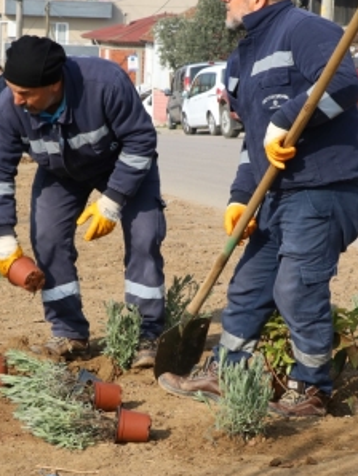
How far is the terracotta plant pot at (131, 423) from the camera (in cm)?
470.7
